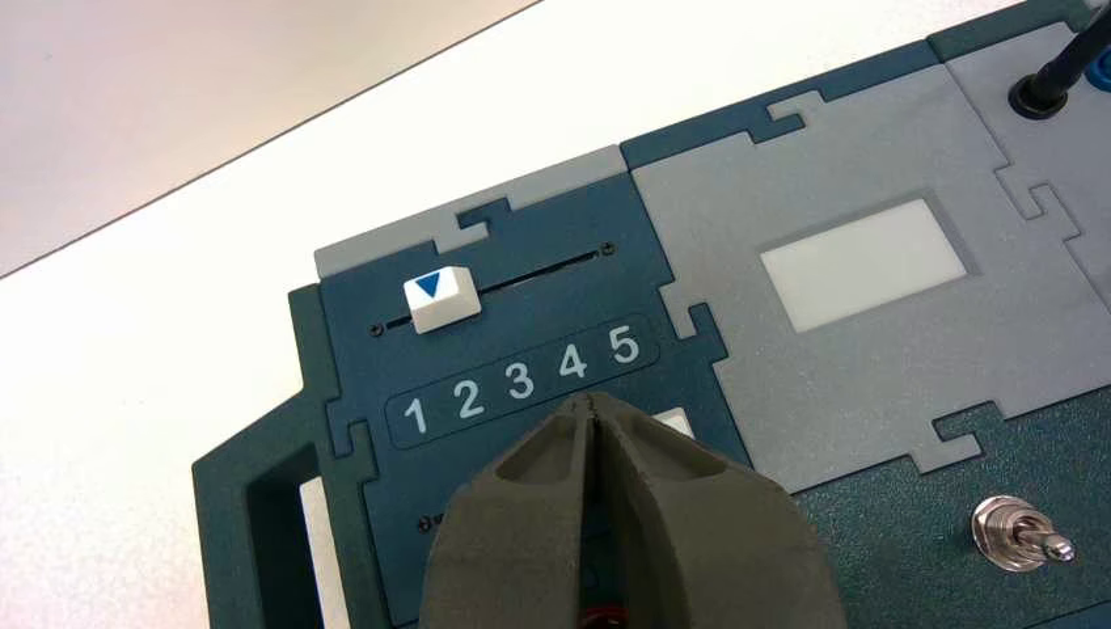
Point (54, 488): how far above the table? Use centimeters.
0.0
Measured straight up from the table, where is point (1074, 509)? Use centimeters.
8.5
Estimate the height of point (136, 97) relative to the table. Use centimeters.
5.1
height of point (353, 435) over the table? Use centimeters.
8.6
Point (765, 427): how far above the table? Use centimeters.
8.5
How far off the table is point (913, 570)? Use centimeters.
8.5
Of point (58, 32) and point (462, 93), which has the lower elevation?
point (462, 93)
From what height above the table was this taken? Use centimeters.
23.7
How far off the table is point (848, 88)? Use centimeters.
8.6
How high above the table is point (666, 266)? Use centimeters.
8.6
